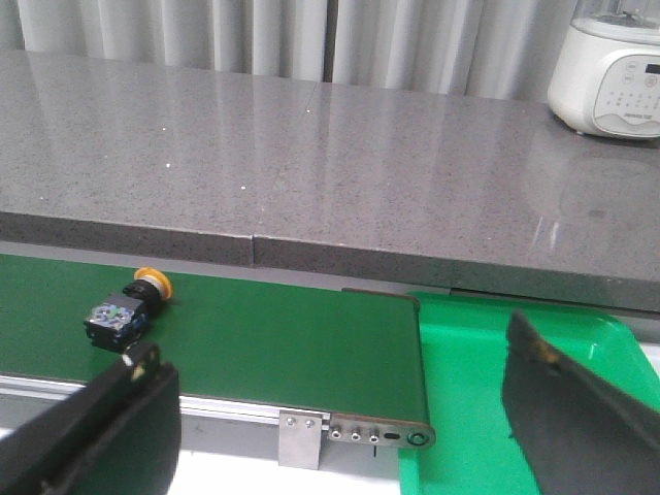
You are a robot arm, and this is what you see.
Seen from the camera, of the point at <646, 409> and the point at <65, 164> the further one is the point at <65, 164>.
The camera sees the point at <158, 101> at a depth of 90.1 centimetres.
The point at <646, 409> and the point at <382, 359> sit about 37.2 centimetres from each other.
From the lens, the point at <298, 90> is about 103.6 centimetres away.
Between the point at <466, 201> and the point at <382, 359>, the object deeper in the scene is the point at <466, 201>.
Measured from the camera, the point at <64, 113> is 81.1 centimetres away.
